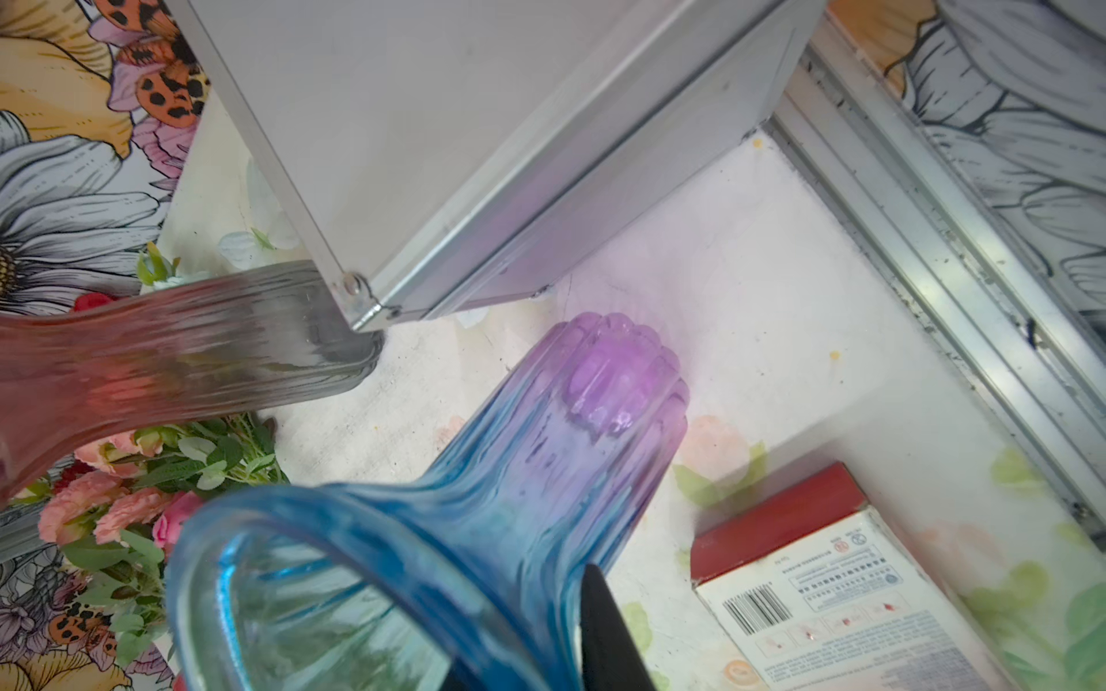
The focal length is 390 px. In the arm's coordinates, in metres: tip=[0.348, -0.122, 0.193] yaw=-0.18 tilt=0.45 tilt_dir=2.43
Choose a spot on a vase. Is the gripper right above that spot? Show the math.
Vase: at (243, 341)
Where the gripper would land: (650, 375)
Offset right in the picture ≈ -0.232 m
Offset up in the picture ≈ 0.023 m
Picture right, in the arm's axes = (cos(yaw), sin(yaw)) = (cos(-0.18), sin(-0.18)) = (0.984, -0.179)
Picture up, in the arm's axes = (-sin(yaw), cos(yaw)) = (0.179, 0.984)
Move = offset right × picture right + offset up × picture up = -0.232 × (0.984, -0.179) + 0.023 × (0.179, 0.984) = (-0.224, 0.064) m
New position = tip + move = (0.348, -0.122) + (-0.224, 0.064) = (0.124, -0.058) m
Length of the move = √((-0.224)² + 0.064²) = 0.233 m
Lined up (within 0.02 m)? 0.233 ≥ 0.02, so no
